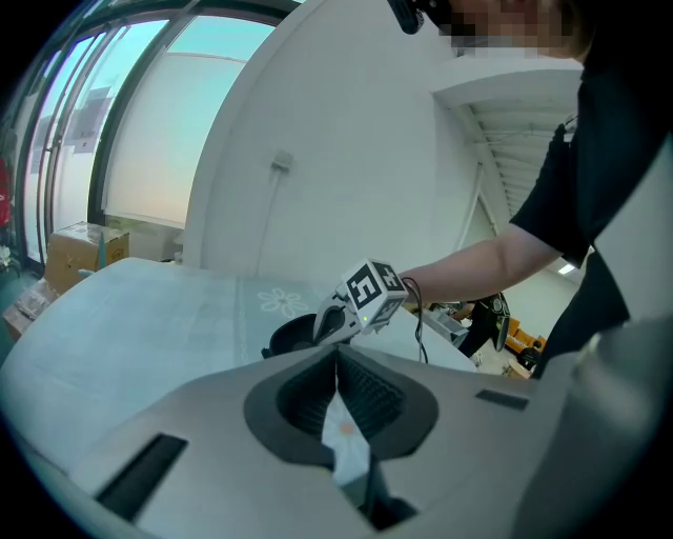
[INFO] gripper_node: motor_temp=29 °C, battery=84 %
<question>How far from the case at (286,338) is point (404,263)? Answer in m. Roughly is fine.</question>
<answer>Looks like 1.15 meters.</answer>
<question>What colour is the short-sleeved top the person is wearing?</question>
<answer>The person's top is black.</answer>
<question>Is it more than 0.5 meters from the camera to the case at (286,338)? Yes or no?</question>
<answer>no</answer>
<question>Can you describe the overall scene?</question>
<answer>A wide-angle view looks past a gripper toward a table with a pale cover in a white-walled room. A person in dark clothes reaches in from the right, near a device with a black-and-white marker cube and a dark object on the table. Tall windows and cardboard boxes are on the left.</answer>
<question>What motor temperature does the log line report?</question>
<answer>29 °C</answer>
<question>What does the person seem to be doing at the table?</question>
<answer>They seem to be using a hand-held gripper with a marker cube to handle a dark, rounded object on the table.</answer>
